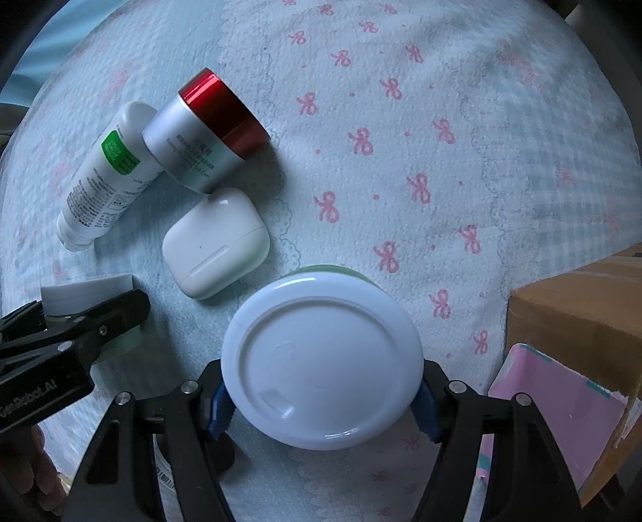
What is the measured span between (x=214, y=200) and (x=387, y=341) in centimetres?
9.2

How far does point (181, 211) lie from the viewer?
0.349 feet

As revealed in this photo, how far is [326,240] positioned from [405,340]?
6.6cm

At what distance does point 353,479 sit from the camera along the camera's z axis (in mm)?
151

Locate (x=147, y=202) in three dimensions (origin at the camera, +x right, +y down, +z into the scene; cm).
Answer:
(-9.0, -3.5, 10.3)

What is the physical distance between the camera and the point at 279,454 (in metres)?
0.133

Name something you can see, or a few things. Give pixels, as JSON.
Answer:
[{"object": "white earbud case", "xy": [216, 241]}, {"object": "red lid", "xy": [225, 112]}, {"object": "brown cardboard box", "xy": [582, 301]}, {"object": "green label", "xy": [120, 152]}]

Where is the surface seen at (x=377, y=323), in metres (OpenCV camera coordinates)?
(0.018, 0.016, 0.073)

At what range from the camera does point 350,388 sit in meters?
0.073

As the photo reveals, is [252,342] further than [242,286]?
No

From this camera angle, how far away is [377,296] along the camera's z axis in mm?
73

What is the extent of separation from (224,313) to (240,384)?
5.1cm

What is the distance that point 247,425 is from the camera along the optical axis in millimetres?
125

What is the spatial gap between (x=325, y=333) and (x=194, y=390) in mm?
52

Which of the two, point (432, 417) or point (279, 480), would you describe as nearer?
point (432, 417)

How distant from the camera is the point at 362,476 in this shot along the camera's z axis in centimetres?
15.4

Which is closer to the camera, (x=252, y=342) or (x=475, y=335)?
(x=252, y=342)

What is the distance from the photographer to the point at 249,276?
0.386 feet
